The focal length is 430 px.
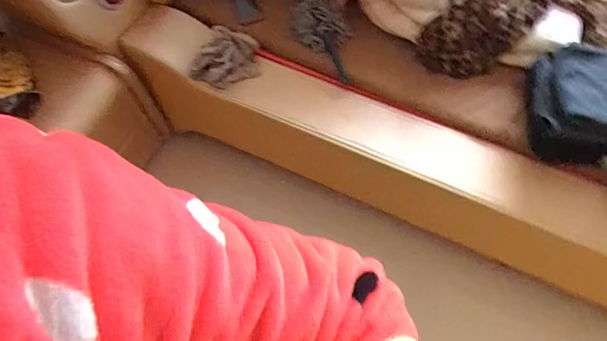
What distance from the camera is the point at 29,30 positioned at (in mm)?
1280

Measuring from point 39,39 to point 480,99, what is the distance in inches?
52.54

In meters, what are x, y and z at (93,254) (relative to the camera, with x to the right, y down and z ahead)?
(-0.079, 0.031, 0.159)

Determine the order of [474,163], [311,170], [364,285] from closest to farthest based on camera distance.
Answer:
[364,285] → [474,163] → [311,170]

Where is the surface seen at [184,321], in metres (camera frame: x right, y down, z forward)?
(-0.054, 0.068, 0.192)

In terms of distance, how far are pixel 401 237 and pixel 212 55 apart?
3.028 ft

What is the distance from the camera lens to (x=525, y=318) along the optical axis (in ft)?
5.06

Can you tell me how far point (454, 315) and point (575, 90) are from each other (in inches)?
38.51

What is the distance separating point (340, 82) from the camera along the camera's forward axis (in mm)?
1343

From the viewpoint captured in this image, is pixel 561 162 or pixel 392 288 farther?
pixel 561 162

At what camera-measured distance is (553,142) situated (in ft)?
3.60

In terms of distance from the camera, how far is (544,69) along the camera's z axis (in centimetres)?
110.5

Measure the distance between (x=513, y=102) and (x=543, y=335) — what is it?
2.934 ft

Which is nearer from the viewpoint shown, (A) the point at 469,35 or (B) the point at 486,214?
(A) the point at 469,35

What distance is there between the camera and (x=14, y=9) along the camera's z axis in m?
1.23

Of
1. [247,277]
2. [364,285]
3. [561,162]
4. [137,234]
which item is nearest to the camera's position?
[137,234]

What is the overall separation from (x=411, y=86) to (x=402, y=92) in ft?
0.10

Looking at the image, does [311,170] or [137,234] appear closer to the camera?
[137,234]

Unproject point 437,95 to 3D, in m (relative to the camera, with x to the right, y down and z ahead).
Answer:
(0.401, -0.224, 1.278)

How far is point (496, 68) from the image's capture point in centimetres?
125.1

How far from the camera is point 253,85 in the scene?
4.472ft

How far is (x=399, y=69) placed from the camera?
50.63 inches

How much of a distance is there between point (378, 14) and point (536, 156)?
63.8 centimetres
